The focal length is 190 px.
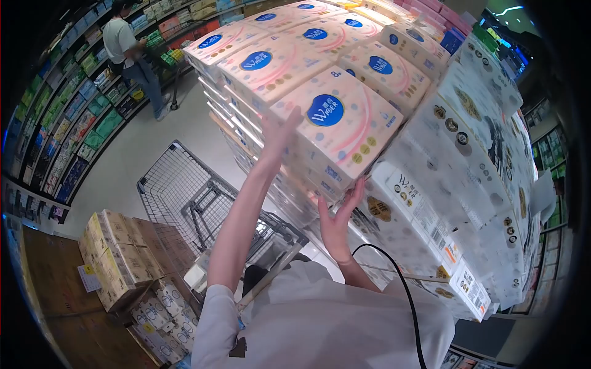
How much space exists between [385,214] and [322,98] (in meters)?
0.306

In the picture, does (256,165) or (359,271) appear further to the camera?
(359,271)

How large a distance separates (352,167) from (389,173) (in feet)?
0.300

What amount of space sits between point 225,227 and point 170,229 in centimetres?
75.0

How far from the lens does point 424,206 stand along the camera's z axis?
35.5 centimetres

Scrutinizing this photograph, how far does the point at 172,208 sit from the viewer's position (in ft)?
3.329

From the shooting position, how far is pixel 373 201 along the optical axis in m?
0.415

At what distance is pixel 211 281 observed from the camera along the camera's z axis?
0.969ft

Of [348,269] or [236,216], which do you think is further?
[348,269]

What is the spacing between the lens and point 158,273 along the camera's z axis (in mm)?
756

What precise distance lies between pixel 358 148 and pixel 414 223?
0.676ft

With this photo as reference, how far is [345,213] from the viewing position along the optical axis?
383mm

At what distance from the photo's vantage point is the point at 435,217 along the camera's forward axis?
13.76 inches

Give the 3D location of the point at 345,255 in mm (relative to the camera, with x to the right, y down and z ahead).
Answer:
(119, 155, 391)

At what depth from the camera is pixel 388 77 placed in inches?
16.30

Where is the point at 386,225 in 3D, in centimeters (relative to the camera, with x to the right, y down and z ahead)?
(23.4, 9.5, 41.7)

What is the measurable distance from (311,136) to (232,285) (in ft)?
1.081

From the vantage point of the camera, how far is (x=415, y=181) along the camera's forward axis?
0.366m

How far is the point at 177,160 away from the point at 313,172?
877mm

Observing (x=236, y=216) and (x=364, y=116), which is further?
(x=364, y=116)

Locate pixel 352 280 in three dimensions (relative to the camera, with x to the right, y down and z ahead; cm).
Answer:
(15.0, 23.2, 40.6)
